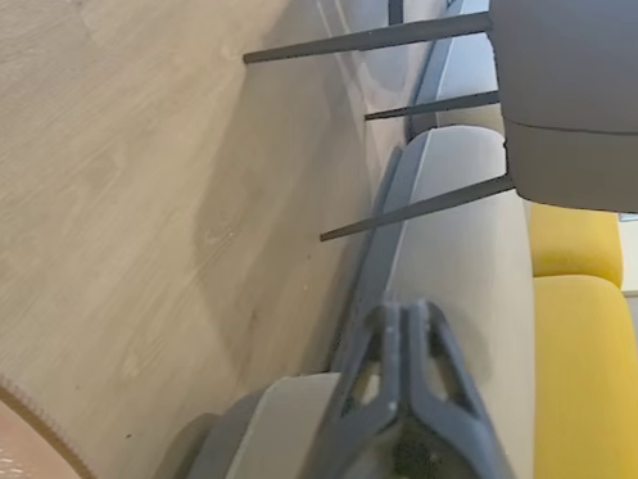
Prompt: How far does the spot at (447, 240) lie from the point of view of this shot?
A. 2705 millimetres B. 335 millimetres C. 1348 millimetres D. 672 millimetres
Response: C.

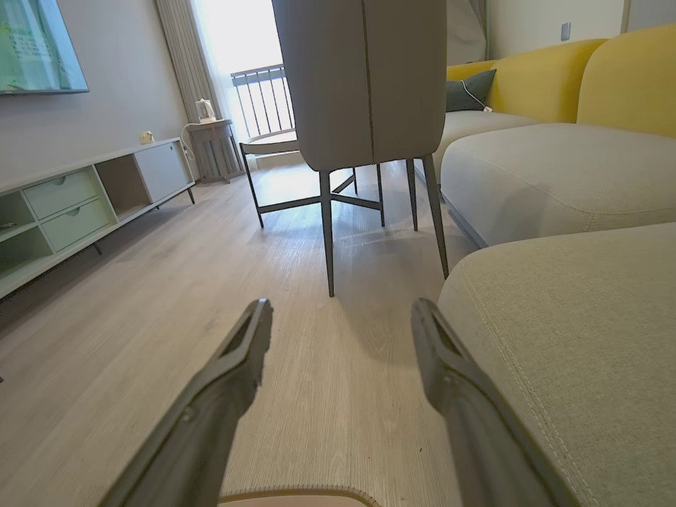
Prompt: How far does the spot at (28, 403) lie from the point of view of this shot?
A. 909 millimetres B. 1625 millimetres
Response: A.

